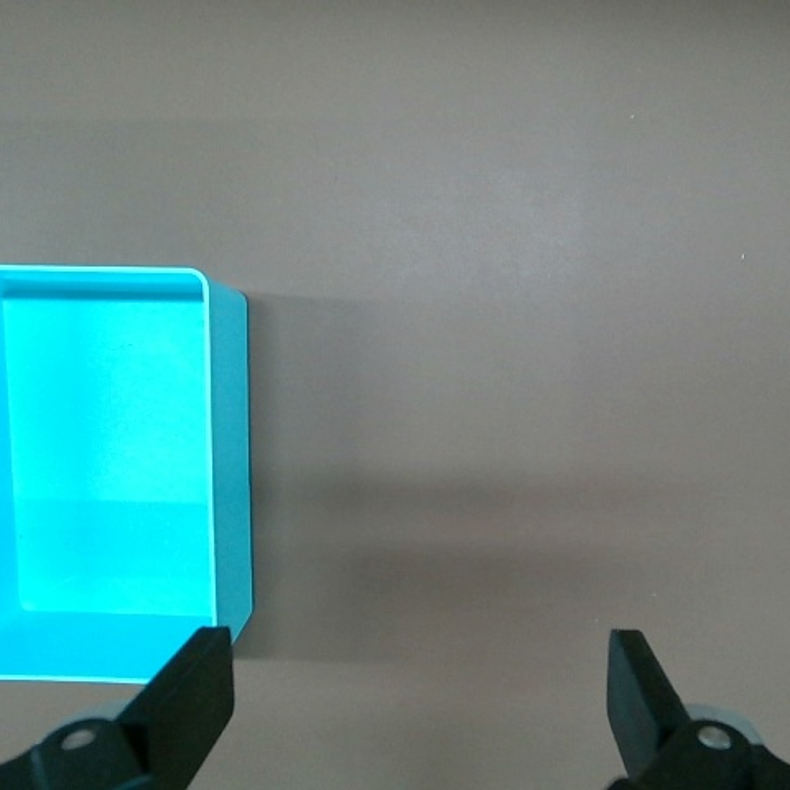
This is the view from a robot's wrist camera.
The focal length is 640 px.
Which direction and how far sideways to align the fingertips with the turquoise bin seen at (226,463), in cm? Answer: Just about 18.0 cm left.
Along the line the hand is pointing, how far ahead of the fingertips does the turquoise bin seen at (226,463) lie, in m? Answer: It's 0.343 m.
